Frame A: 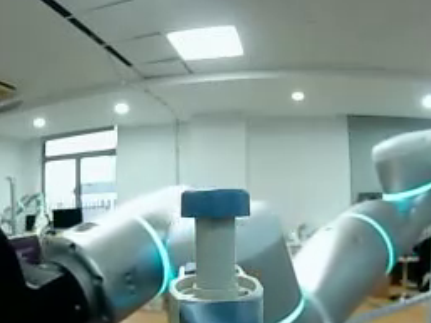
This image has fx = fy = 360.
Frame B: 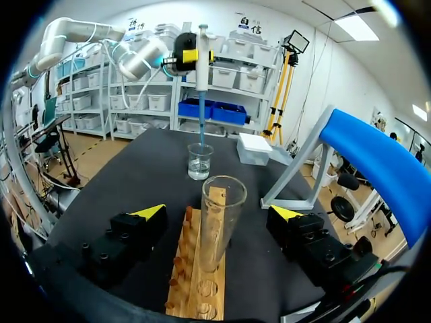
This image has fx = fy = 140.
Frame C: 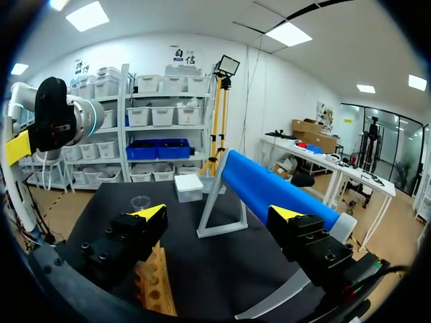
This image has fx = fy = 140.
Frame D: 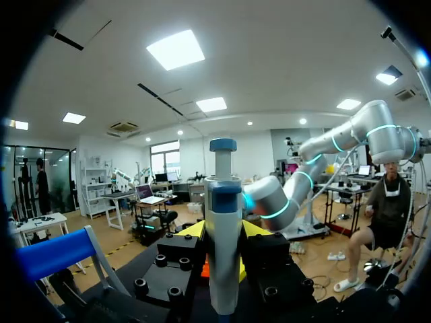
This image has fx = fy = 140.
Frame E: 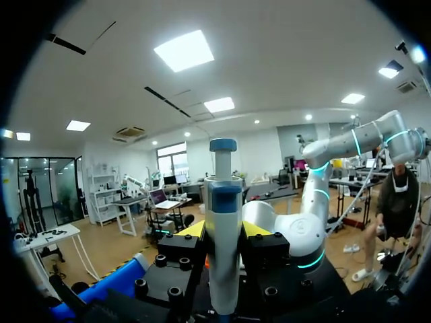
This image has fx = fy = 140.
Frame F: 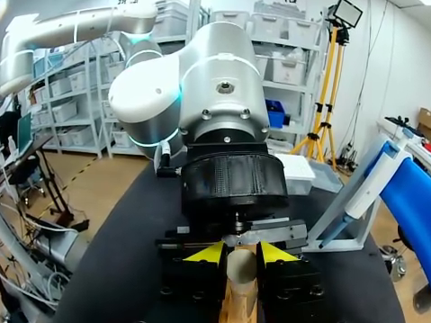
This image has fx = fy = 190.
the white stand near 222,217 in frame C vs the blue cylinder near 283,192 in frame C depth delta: 0.32 m.
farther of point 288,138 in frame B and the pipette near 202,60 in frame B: Point 288,138 in frame B.
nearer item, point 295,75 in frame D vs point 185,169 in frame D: Point 295,75 in frame D.
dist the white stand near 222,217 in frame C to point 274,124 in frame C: 2.79 m.
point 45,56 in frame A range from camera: 3.07 m.
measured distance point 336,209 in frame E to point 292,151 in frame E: 3.16 m.
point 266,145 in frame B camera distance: 0.50 m.
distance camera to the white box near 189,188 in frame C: 0.54 m.
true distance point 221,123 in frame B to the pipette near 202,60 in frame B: 1.50 m.
